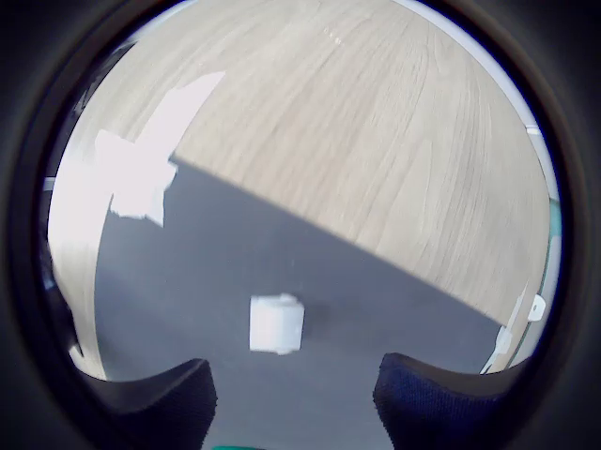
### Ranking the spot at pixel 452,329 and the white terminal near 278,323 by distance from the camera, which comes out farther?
The spot at pixel 452,329.

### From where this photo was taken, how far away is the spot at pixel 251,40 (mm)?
~113 mm.

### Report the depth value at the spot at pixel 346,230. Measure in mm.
~128 mm.

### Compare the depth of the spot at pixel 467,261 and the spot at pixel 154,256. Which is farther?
The spot at pixel 467,261.

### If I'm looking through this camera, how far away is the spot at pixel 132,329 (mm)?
~112 mm.

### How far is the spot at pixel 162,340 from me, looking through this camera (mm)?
~116 mm.

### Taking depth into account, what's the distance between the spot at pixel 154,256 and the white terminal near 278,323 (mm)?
~71 mm.

